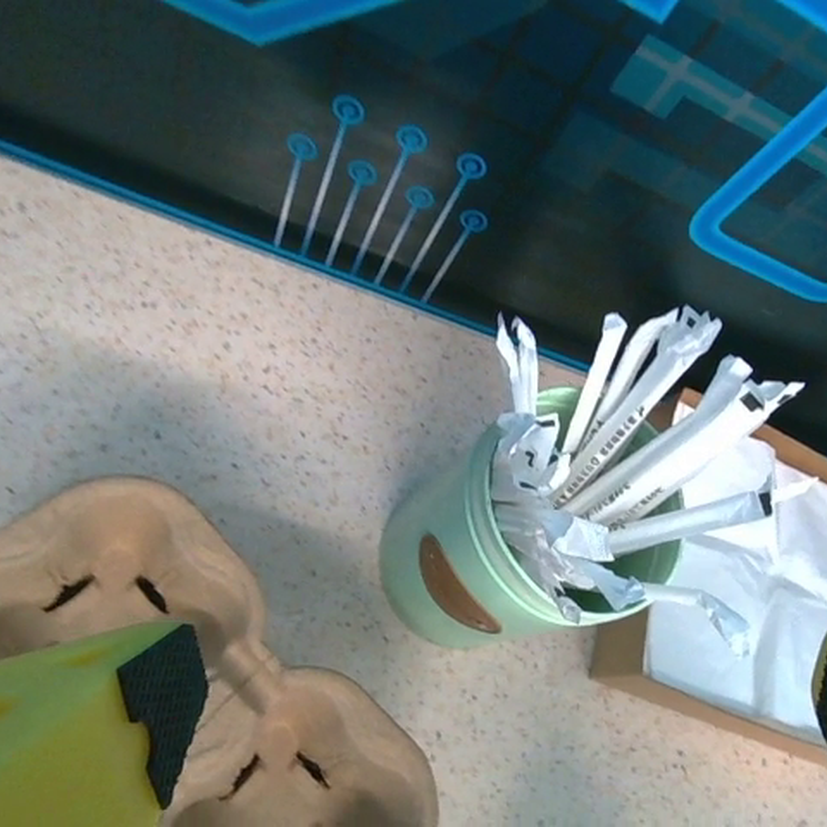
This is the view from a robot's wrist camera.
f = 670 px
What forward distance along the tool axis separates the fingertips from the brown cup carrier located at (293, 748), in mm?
Counting only the direction the gripper points, the brown cup carrier located at (293, 748) is ahead of the jaw tips by 131 millimetres.
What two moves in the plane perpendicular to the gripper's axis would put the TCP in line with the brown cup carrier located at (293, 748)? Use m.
In the gripper frame, pointing the fingers straight at the brown cup carrier located at (293, 748) calls for a shift of 0.09 metres to the left and 0.20 metres down.
